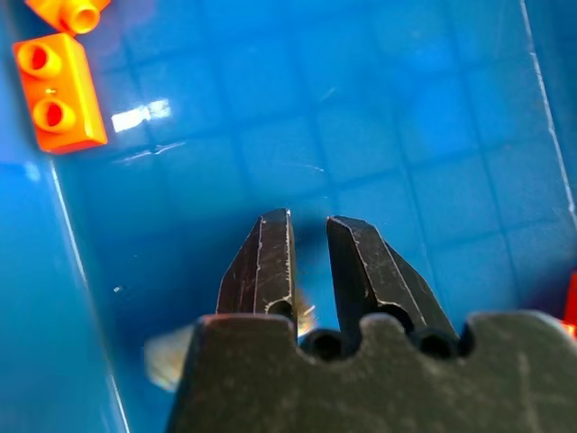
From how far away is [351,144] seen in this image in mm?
121

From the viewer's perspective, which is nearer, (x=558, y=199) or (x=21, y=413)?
(x=21, y=413)

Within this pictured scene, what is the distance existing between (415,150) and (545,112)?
0.05 m

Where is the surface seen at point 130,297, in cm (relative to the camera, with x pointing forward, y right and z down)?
(11.8, -5.1, 2.7)

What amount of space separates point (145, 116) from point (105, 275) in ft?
0.18

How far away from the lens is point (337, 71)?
119mm

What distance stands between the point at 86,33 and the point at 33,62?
2.0 centimetres

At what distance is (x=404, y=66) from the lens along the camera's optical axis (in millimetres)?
121

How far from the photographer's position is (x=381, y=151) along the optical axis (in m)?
0.12

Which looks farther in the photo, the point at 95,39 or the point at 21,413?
the point at 95,39

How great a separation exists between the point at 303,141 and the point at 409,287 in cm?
6.5

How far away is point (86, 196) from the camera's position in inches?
4.55

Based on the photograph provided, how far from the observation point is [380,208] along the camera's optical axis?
0.12m

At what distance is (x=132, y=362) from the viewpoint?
11.9 cm

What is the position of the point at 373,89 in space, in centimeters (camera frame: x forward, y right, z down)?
(12.0, 3.0, -4.3)

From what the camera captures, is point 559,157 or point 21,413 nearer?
point 21,413

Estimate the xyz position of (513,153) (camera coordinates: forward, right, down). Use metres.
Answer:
(0.124, 0.081, -0.022)

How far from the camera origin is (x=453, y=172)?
0.12m

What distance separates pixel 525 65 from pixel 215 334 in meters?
0.14

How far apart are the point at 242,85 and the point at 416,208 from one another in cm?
7.4

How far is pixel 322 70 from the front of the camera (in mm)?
119
